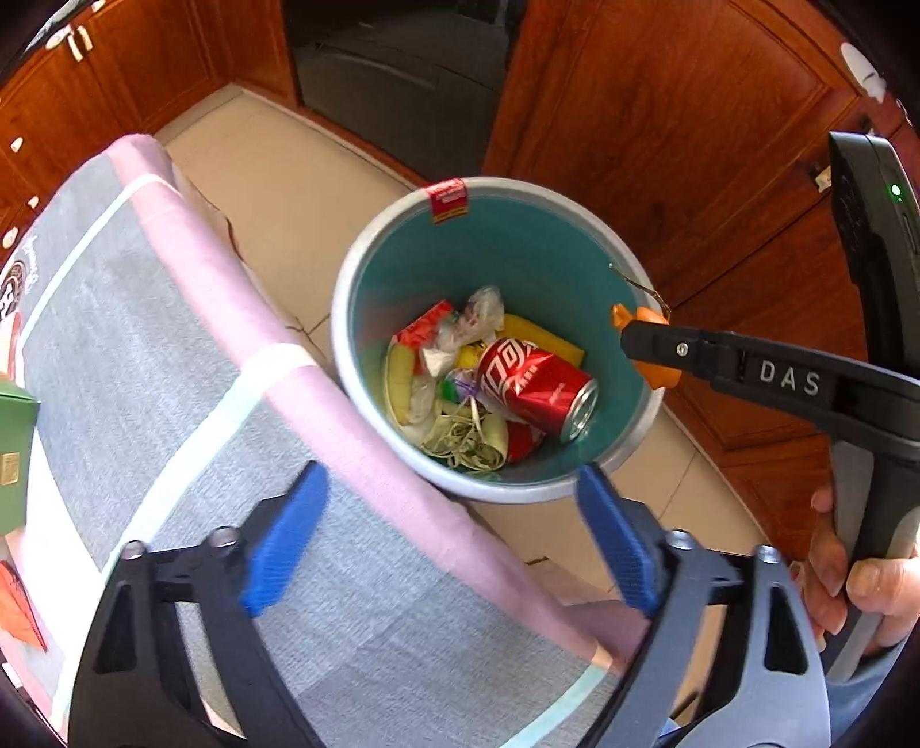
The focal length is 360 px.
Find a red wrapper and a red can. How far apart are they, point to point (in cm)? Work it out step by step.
Red wrapper: pixel (426, 328), depth ≈ 38.5 cm
Red can: pixel (538, 386), depth ≈ 26.6 cm
Difference in the image plane ≈ 11.1 cm
Depth difference = 38.5 - 26.6 = 11.9 cm
Straight-line distance = √(difference in the image plane² + depth difference²) = √(11.1² + 11.9²) = 16.3 cm
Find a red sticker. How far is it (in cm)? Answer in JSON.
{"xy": [449, 199], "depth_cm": 24.6}
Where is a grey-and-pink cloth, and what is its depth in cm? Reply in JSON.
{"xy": [190, 369], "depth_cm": 13.2}
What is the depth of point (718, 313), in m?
0.376
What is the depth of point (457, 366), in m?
0.374
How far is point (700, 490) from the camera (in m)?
0.651
